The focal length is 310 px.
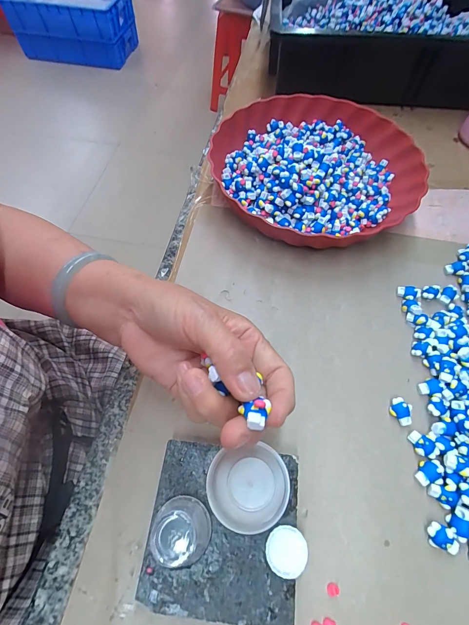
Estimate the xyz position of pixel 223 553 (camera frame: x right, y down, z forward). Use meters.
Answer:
(-0.007, 0.157, 0.204)

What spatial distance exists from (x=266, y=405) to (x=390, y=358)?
0.185m

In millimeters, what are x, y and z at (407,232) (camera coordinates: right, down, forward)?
(207, -96, 373)

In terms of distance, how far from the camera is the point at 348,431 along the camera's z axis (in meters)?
0.258

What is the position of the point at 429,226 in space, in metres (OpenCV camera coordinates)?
(0.237, -0.105, 0.380)

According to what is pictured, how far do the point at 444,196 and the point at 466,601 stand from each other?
418mm

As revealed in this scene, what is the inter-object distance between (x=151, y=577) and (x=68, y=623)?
2.50 inches

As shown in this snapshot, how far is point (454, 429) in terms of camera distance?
252 millimetres

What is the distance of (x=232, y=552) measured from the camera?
0.670 feet

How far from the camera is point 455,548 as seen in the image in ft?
0.711

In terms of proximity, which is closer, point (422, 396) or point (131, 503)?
point (131, 503)

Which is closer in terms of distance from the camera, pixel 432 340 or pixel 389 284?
pixel 432 340

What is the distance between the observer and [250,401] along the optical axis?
16.8cm

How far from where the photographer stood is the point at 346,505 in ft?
0.761

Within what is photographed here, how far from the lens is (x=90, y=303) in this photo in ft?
0.763

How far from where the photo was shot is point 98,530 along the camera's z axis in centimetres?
22.4

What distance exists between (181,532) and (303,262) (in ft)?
0.882

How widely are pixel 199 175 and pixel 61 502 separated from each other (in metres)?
0.386

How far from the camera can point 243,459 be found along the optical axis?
0.197 m

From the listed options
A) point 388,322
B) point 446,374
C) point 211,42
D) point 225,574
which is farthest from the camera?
point 211,42

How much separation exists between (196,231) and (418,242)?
26.1cm

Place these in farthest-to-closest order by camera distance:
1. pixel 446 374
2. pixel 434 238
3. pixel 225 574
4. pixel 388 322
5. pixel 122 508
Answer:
pixel 434 238
pixel 388 322
pixel 446 374
pixel 122 508
pixel 225 574
